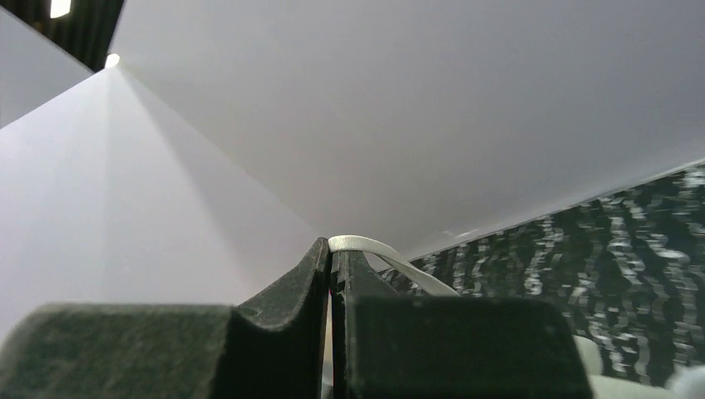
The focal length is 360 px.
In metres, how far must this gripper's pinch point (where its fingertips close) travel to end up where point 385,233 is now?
0.93

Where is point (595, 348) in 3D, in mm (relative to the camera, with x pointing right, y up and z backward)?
(367, -220, -539)

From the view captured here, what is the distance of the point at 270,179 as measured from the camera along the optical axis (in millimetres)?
1074

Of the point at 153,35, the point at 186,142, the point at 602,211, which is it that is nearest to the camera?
the point at 602,211

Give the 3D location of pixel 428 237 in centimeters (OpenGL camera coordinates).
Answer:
(21.1, -9.5, -100.8)

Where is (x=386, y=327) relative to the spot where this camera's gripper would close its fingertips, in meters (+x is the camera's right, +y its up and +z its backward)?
(0.011, 0.006, 0.116)

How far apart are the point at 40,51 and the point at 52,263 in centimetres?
58.8

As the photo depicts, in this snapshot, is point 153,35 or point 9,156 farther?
point 153,35

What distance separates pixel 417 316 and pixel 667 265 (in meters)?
0.70

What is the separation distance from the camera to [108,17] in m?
2.75

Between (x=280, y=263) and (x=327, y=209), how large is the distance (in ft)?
0.68

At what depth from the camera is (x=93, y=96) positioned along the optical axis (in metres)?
0.86

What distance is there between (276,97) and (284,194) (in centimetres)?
32.7

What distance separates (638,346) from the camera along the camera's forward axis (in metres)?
0.50

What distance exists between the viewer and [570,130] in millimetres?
680

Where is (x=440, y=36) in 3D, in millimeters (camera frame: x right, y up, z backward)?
(159, 304, -653)

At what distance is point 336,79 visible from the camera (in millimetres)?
783

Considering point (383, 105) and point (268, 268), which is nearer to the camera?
point (383, 105)

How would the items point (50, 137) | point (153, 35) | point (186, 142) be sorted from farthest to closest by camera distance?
point (186, 142) > point (153, 35) > point (50, 137)

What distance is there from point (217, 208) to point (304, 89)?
1.317 feet

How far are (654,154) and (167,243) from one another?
1.03 meters

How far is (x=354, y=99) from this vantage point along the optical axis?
0.80 m

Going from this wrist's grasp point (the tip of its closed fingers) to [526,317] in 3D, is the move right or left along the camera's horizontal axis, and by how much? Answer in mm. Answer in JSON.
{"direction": "right", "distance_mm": 24}

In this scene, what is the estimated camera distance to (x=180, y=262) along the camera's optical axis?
0.86m

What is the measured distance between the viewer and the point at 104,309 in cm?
3.4

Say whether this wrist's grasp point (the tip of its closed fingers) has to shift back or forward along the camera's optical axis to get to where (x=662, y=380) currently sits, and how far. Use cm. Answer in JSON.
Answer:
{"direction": "forward", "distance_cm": 30.8}

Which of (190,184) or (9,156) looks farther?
(190,184)
